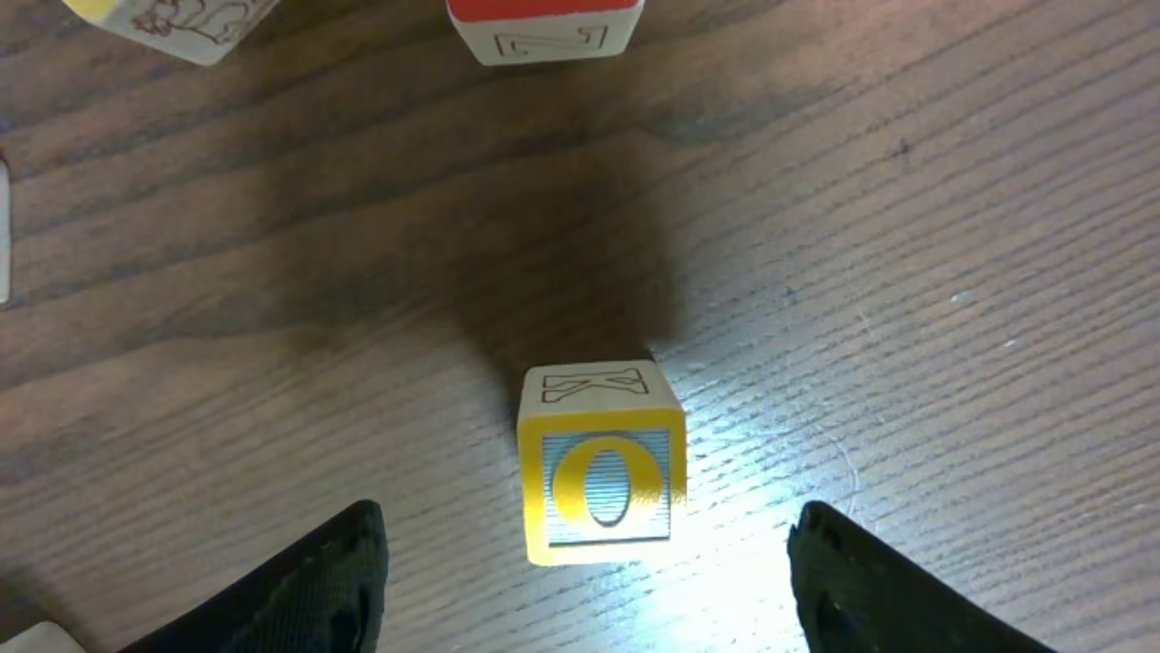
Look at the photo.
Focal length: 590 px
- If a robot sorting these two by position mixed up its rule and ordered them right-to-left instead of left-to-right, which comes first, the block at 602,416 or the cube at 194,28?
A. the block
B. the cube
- A. the block
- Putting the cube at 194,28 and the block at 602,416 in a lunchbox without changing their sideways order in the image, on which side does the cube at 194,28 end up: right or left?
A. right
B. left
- B. left
